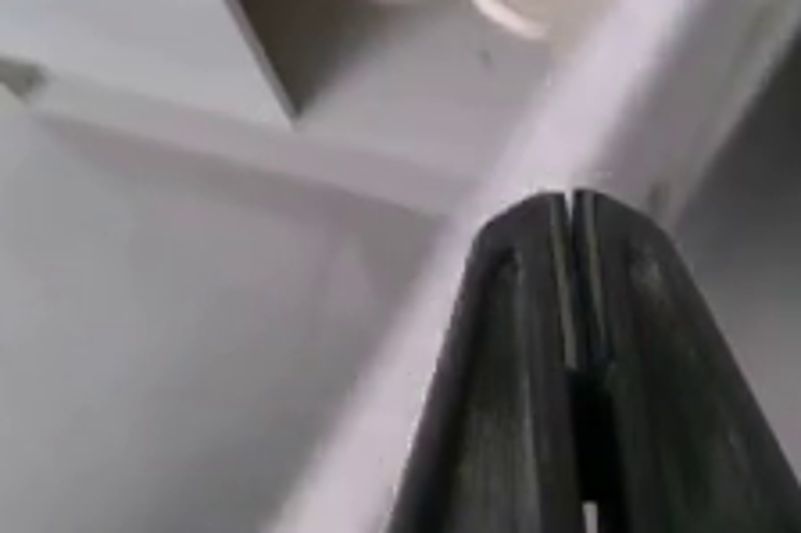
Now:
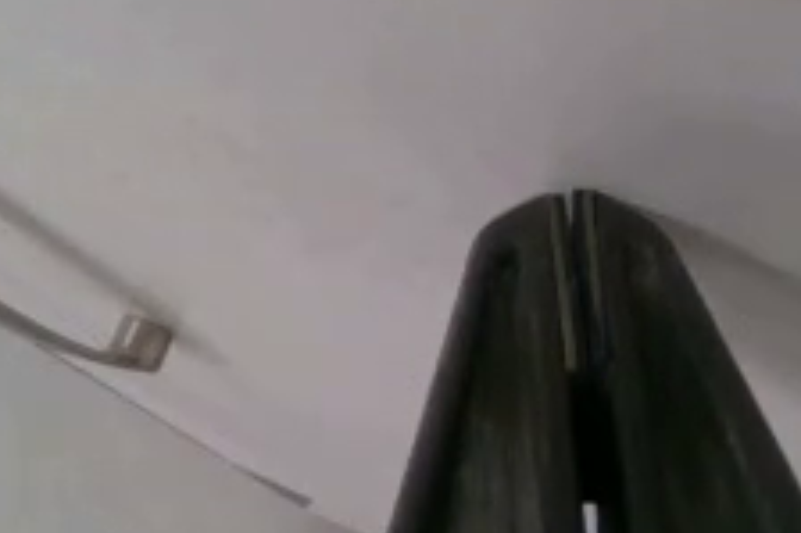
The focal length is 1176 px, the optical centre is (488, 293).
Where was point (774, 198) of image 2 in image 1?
out of view
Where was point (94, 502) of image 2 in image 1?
out of view
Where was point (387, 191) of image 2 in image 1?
out of view
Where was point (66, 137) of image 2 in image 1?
out of view
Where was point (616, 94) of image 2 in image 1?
out of view
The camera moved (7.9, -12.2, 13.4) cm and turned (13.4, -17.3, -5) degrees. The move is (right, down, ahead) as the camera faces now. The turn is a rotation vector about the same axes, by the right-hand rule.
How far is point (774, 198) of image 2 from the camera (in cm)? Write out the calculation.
In image 1: out of view, so can't triangulate
Depth by eye ≈ 12.1 cm
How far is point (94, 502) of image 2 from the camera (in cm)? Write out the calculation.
In image 1: out of view, so can't triangulate
Depth by eye ≈ 109.2 cm
